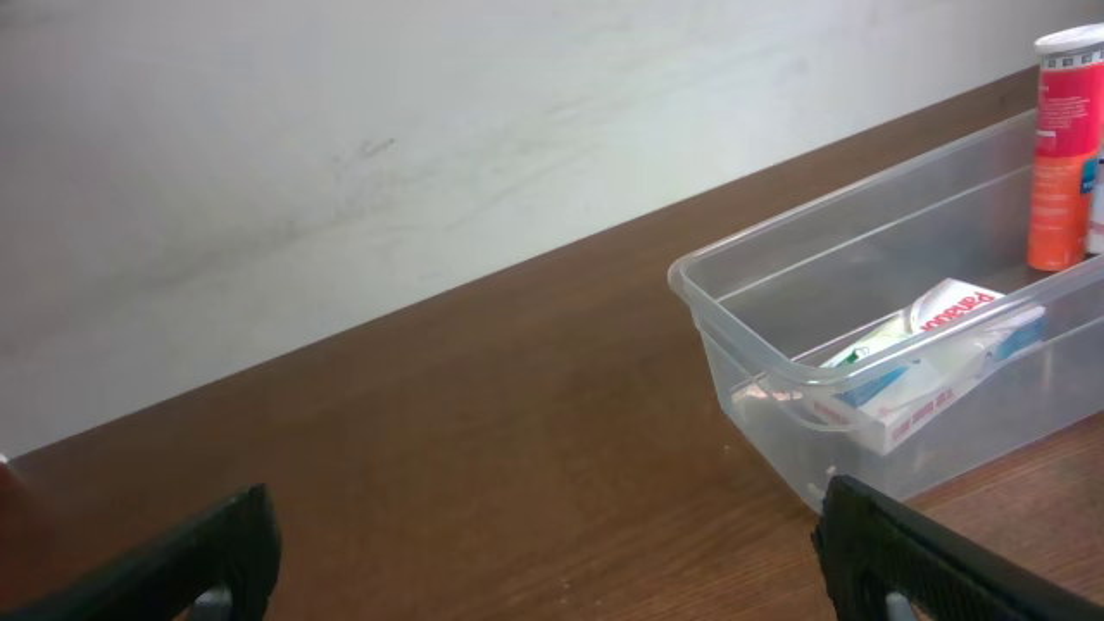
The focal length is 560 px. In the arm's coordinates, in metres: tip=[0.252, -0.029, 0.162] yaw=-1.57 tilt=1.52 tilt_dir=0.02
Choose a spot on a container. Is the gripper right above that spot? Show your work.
Container: at (725, 283)
Where the gripper would land: below the picture
Gap right in the picture ≈ 0.074 m
Gap up in the picture ≈ 0.221 m
Picture right, in the arm's axes = (cos(yaw), sin(yaw)) = (cos(-1.57), sin(-1.57)) = (0.001, -1.000)
Picture up, in the arm's axes = (-sin(yaw), cos(yaw)) = (1.000, 0.001)
Move = gap right × picture right + gap up × picture up = 0.074 × (0.001, -1.000) + 0.221 × (1.000, 0.001) = (0.221, -0.074) m
Goal = tip + move = (0.252, -0.029) + (0.221, -0.074) = (0.473, -0.103) m
Length of the move = √(0.221² + (-0.074)²) = 0.233 m
Lined up (within 0.02 m)? 0.233 ≥ 0.02, so no
